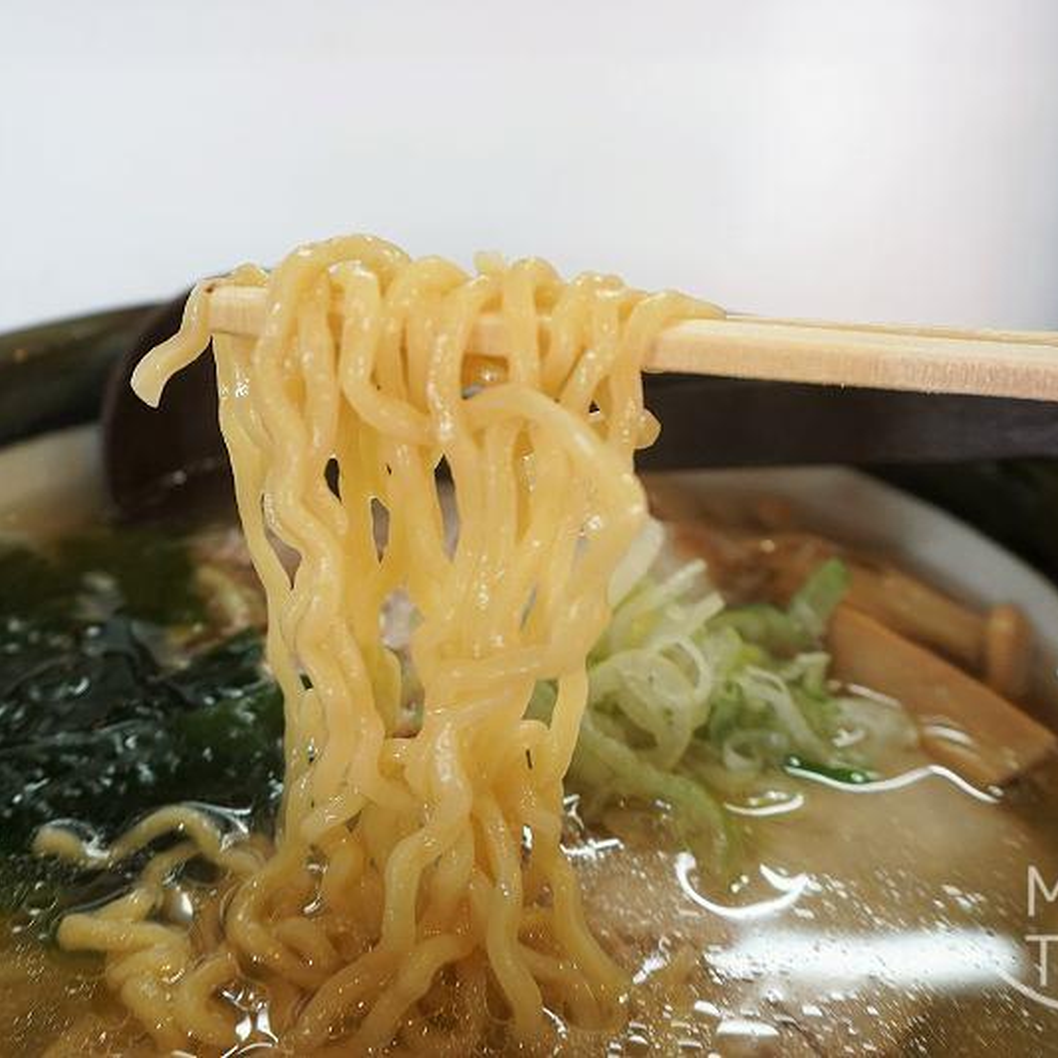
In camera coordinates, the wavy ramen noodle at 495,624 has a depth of 25 cm.
